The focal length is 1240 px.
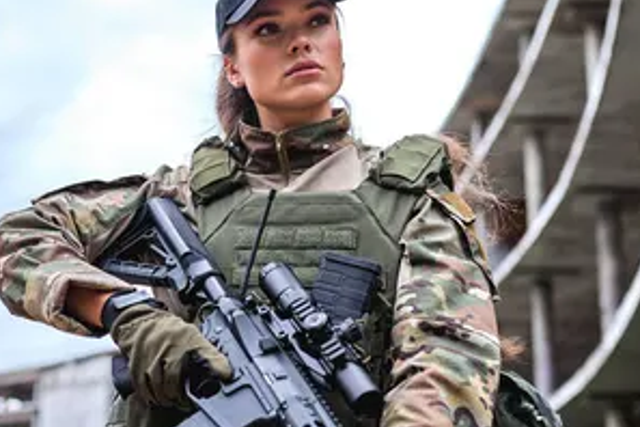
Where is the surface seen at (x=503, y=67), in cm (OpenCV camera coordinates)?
(363, -288, 2481)

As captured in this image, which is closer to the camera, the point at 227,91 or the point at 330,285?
the point at 330,285

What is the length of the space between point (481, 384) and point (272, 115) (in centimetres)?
75

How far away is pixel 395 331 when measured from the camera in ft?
7.26

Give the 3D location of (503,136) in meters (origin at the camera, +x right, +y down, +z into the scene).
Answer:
(3.29, -1.37, 22.49)

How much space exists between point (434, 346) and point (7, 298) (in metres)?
0.86

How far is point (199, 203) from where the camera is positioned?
2552 millimetres

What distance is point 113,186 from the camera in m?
2.67

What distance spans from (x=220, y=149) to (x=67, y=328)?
0.50 m

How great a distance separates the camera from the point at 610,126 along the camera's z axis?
16.0m

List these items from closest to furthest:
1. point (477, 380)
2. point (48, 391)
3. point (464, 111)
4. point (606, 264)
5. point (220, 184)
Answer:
1. point (477, 380)
2. point (220, 184)
3. point (606, 264)
4. point (464, 111)
5. point (48, 391)

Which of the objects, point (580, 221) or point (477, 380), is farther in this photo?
point (580, 221)

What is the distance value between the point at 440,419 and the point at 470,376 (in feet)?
0.43

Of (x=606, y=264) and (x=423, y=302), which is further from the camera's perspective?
(x=606, y=264)

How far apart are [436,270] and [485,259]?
0.43 feet

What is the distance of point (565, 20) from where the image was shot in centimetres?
1802

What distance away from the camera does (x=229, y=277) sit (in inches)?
94.5

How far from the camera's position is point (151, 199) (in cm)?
254

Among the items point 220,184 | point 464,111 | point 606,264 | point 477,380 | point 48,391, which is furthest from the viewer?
point 48,391

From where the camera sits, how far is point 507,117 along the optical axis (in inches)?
848

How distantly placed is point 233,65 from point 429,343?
2.70ft

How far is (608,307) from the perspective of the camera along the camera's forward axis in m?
17.2

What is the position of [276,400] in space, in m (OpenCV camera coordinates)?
(-0.07, 0.32, 2.10)
